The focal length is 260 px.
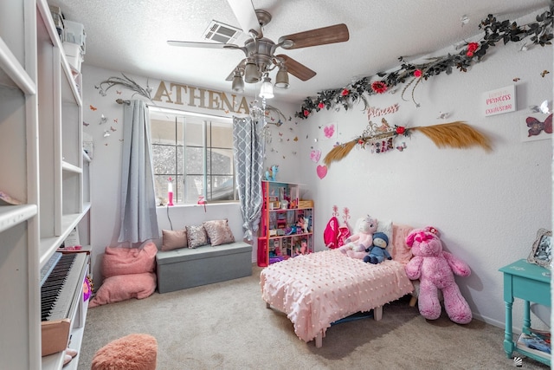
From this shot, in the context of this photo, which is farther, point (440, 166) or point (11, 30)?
point (440, 166)

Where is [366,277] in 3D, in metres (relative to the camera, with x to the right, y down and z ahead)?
(0.78, 0.80, 2.28)

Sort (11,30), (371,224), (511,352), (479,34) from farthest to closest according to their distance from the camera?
(371,224), (479,34), (511,352), (11,30)

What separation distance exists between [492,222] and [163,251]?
3.31m

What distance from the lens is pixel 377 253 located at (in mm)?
2672

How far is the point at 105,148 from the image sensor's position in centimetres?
295

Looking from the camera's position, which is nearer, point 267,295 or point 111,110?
point 267,295

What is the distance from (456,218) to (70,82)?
3025 millimetres

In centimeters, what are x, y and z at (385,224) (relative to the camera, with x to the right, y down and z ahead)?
(120, 44, 290)

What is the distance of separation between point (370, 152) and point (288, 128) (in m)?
1.47

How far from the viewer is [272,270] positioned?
96.4 inches

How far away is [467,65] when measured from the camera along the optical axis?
2311 millimetres

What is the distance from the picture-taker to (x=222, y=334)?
2131 millimetres

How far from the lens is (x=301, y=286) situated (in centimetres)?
207

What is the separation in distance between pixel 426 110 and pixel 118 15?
2.81 m

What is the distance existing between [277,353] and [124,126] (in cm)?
280

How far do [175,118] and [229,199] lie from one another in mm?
1336

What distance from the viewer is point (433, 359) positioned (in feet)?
5.95

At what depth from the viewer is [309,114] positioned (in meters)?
4.09

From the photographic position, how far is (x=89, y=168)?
287 centimetres

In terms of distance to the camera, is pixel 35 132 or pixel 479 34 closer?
pixel 35 132

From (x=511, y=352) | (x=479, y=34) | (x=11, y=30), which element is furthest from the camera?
(x=479, y=34)

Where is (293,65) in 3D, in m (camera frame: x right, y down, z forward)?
(0.13, -0.93, 2.04)
